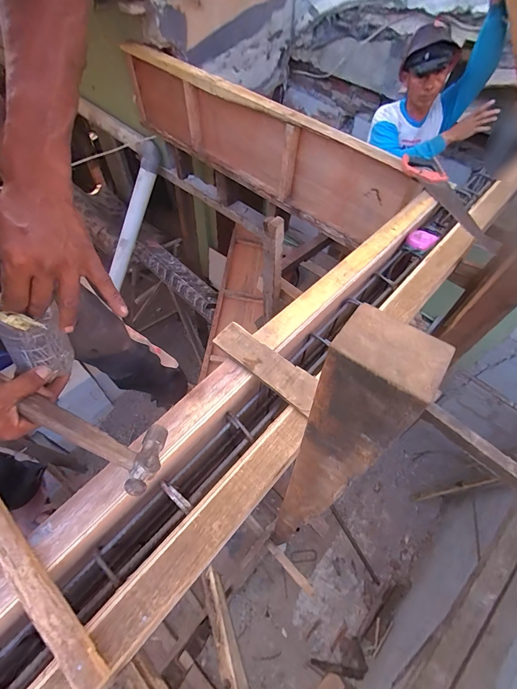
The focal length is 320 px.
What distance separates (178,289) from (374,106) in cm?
169.8

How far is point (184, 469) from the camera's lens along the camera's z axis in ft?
2.011

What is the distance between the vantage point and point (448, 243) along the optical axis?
0.919m

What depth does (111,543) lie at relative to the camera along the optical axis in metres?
0.542

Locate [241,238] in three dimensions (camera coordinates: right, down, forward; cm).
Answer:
(-13.4, -82.7, 246.6)

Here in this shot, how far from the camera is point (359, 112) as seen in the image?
1.964m

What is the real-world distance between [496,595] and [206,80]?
2.691 meters

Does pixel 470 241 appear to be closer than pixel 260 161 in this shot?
Yes

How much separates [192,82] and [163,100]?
30.4 cm

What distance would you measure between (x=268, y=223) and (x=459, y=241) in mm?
569

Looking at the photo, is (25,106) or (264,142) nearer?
(25,106)

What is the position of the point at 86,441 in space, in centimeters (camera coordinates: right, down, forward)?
(-21.5, 12.1, 39.5)

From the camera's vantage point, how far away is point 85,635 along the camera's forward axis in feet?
1.412

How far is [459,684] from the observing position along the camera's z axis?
1336mm

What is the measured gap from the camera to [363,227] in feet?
4.569

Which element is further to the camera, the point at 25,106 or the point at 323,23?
the point at 323,23

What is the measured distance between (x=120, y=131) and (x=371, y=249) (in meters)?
1.959

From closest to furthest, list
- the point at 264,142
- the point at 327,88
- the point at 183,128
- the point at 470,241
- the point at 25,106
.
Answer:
the point at 25,106
the point at 470,241
the point at 264,142
the point at 183,128
the point at 327,88

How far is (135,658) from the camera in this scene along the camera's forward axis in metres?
0.708

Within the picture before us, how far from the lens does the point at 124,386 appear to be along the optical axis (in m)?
0.855

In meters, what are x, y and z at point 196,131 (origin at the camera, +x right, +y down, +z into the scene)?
(-0.322, -1.098, 1.627)

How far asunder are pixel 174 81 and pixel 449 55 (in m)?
1.210

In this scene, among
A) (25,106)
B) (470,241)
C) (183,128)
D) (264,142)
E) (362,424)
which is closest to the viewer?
(362,424)
